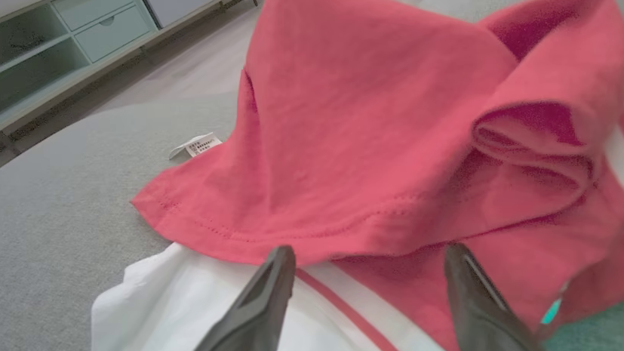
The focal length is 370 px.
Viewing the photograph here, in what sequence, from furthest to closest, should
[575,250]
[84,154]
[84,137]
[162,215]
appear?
1. [84,137]
2. [84,154]
3. [162,215]
4. [575,250]

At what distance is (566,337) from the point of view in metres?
0.10

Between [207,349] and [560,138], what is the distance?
0.10 metres

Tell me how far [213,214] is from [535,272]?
144 mm

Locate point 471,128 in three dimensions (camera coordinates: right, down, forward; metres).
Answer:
(0.044, -0.013, 0.100)

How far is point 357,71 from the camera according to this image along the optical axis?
0.475ft

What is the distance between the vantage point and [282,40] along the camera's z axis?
166mm

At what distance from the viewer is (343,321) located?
5.04 inches

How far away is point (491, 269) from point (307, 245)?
0.212 ft

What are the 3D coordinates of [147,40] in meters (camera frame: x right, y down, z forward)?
(-0.873, -0.716, 2.235)

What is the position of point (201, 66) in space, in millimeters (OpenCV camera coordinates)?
(-553, -550, 2081)

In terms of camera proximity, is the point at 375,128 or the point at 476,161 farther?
the point at 375,128

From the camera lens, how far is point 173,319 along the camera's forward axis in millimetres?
160

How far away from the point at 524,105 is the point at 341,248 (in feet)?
0.22

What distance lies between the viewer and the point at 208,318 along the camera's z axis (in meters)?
0.15

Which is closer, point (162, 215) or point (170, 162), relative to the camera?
point (162, 215)

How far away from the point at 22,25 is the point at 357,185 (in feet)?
7.59

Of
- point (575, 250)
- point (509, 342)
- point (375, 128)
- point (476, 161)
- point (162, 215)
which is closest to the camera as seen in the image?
point (509, 342)

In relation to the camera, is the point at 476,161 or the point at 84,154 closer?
the point at 476,161

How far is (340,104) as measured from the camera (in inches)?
5.87

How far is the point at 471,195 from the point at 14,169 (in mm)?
485

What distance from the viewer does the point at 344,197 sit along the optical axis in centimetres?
14.0

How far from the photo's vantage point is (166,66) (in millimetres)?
2293
